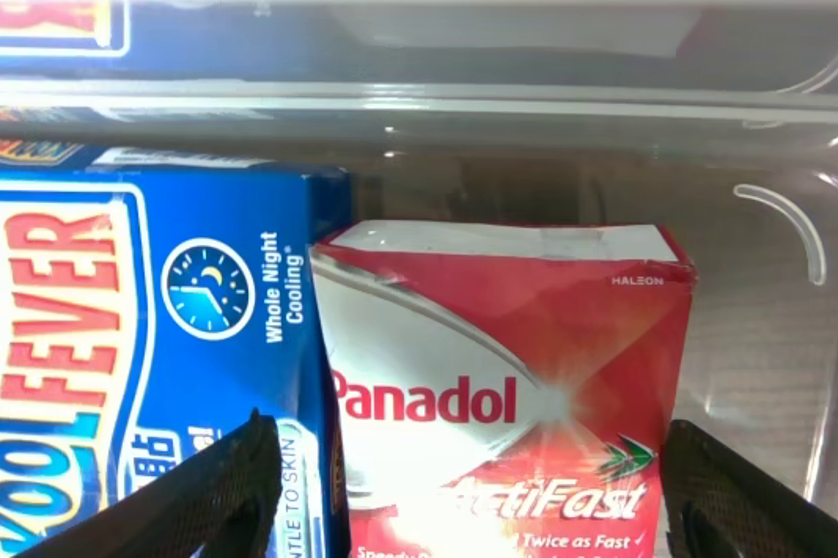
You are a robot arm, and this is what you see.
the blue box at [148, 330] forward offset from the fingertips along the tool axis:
1.7 cm
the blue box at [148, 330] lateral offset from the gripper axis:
left 6.6 cm
